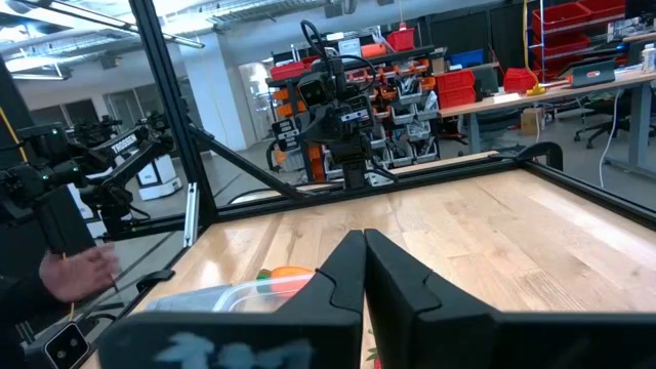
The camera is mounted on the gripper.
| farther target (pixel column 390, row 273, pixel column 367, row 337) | pixel column 367, row 337 |
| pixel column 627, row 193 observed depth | 83 in |
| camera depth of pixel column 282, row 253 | 22 in |
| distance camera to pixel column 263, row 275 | 17 in |
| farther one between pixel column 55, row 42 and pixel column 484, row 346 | pixel column 55, row 42 |
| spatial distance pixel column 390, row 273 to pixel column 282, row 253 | 20 in |
